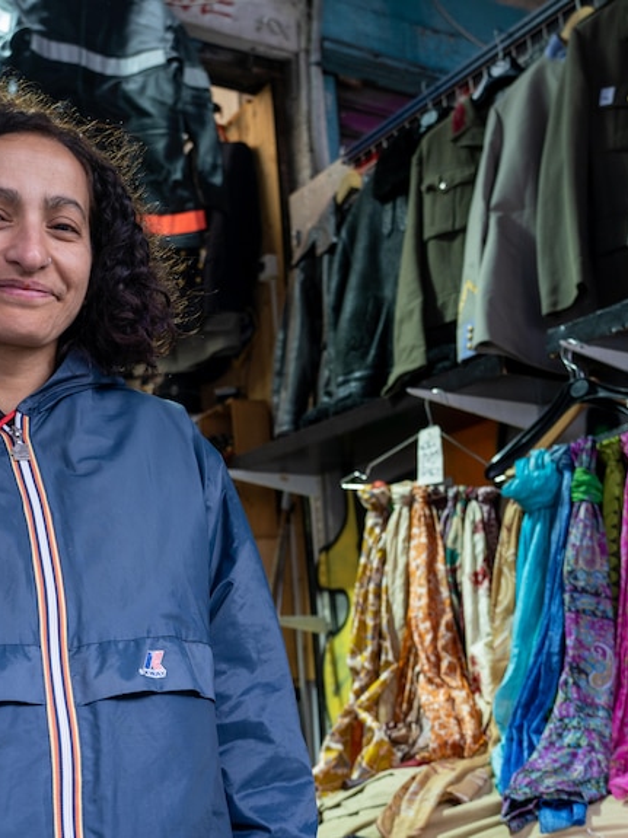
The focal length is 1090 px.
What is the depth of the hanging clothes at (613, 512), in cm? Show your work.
Edges: (604, 439), (616, 607)
Actual size ≈ 39.7 cm
Size in the image = √((616 − 604)² + (607 − 439)²) = 168 px
Distance = focal length × actual size / size in the image = 1090 × 39.7 / 168 = 257.6 cm
